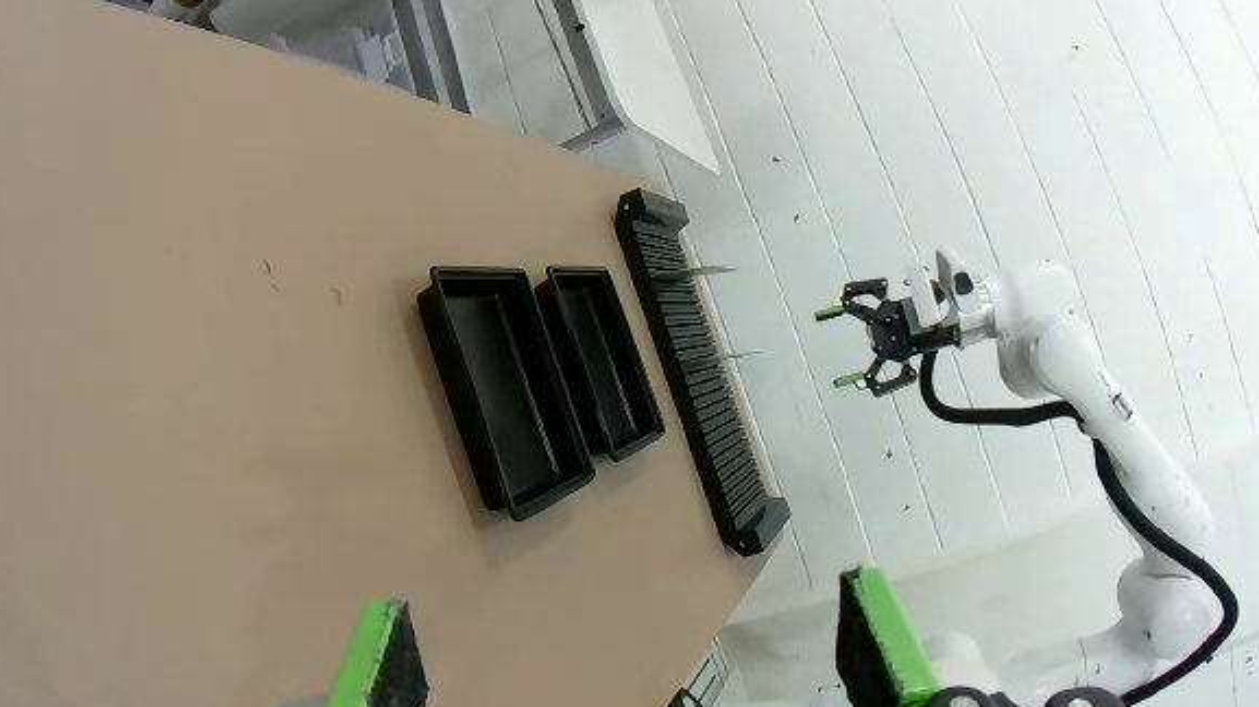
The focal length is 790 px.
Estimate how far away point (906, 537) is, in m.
2.05
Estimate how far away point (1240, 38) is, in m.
1.62
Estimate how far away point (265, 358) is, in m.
0.41
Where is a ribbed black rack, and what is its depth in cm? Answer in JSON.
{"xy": [649, 221], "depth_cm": 102.0}
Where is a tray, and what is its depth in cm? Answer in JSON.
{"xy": [500, 374], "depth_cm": 62.7}
